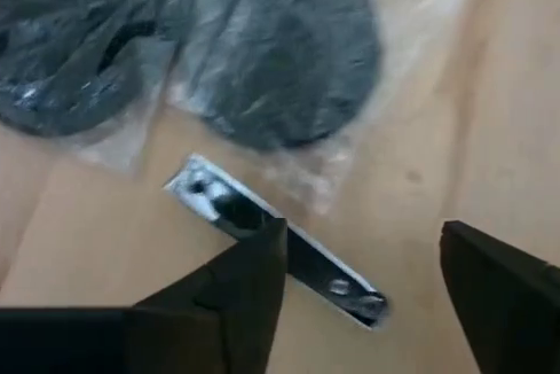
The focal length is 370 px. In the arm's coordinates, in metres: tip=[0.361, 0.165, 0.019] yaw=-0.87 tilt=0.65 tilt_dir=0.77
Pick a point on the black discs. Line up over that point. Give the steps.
Black discs: pixel (267, 46)
Going straight down, the gripper lands at: (359, 239)
Offset right in the picture ≈ -0.033 m
Offset up in the picture ≈ 0.070 m
Picture right, in the arm's axes = (cos(yaw), sin(yaw)) = (cos(-0.87), sin(-0.87)) = (0.645, -0.764)
Picture up, in the arm's axes = (-sin(yaw), cos(yaw)) = (0.764, 0.645)
Move = offset right × picture right + offset up × picture up = -0.033 × (0.645, -0.764) + 0.070 × (0.764, 0.645) = (0.032, 0.070) m
Goal = tip + move = (0.361, 0.165) + (0.032, 0.070) = (0.393, 0.235) m
Length of the move = √(0.032² + 0.070²) = 0.077 m
Lined up already (within 0.02 m)? 0.077 ≥ 0.02, so no
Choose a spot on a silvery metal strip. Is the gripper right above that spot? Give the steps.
Silvery metal strip: pixel (316, 271)
Going straight down, the gripper lands at: (359, 239)
Offset right in the picture ≈ -0.014 m
Offset up in the picture ≈ -0.010 m
Picture right, in the arm's axes = (cos(yaw), sin(yaw)) = (cos(-0.87), sin(-0.87)) = (0.645, -0.764)
Picture up, in the arm's axes = (-sin(yaw), cos(yaw)) = (0.764, 0.645)
Move = offset right × picture right + offset up × picture up = -0.014 × (0.645, -0.764) + (-0.010) × (0.764, 0.645) = (-0.017, 0.004) m
Goal = tip + move = (0.361, 0.165) + (-0.017, 0.004) = (0.344, 0.169) m
Length of the move = √((-0.017)² + 0.004²) = 0.017 m
Lined up (within 0.02 m)? 0.017 < 0.02, so yes
